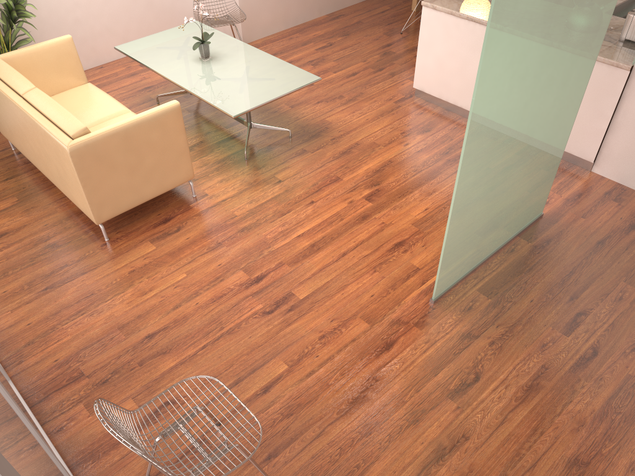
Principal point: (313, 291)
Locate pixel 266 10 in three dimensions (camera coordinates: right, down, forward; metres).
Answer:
(-0.55, -3.34, 6.51)

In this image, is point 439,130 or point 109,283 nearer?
point 109,283

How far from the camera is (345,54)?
628 centimetres

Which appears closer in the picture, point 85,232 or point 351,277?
point 351,277

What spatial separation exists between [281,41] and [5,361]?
498 centimetres

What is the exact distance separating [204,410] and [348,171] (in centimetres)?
268

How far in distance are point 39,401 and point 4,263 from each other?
134 centimetres

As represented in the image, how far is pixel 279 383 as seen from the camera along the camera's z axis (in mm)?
3158

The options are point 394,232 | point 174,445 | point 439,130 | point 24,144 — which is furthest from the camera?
point 439,130

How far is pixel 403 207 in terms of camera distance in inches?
169

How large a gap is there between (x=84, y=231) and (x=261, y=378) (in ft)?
6.49

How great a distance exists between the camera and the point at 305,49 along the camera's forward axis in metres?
6.40

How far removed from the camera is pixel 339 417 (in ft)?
9.84

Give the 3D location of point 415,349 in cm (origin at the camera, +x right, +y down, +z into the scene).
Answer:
(62, 35, 331)

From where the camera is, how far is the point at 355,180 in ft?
14.9

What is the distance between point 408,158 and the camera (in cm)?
476

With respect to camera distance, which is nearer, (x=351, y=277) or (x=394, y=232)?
(x=351, y=277)

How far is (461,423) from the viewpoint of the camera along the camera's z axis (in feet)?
9.70

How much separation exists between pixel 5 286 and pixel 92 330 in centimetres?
82

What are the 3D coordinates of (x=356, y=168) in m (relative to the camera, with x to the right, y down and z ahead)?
(0.37, -1.05, 4.68)

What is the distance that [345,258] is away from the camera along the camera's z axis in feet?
12.8

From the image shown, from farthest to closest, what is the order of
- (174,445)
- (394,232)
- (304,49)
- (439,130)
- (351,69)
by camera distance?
(304,49), (351,69), (439,130), (394,232), (174,445)

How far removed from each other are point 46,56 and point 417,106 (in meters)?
3.40
